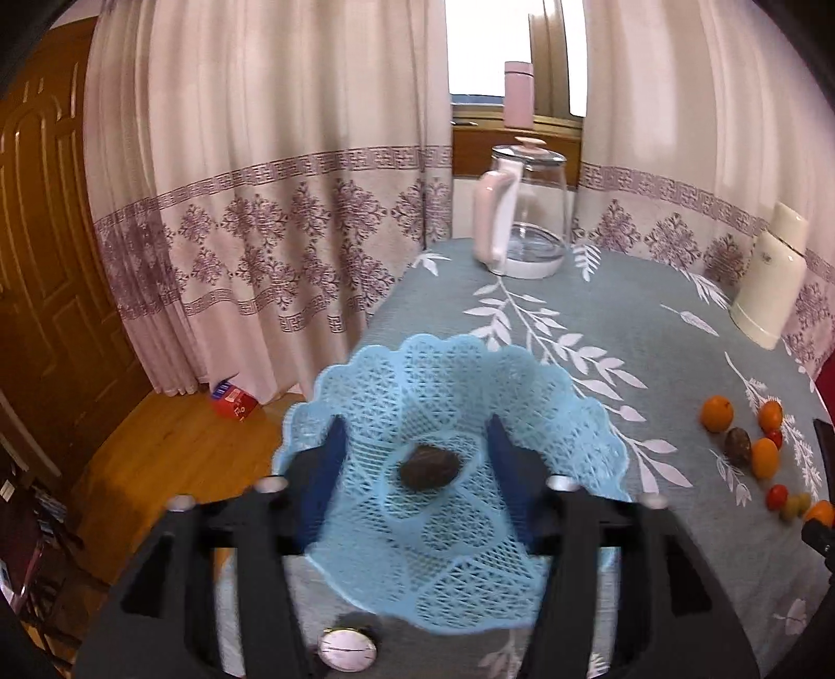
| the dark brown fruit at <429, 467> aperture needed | 4.2 centimetres |
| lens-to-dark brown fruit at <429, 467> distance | 19.9 centimetres |
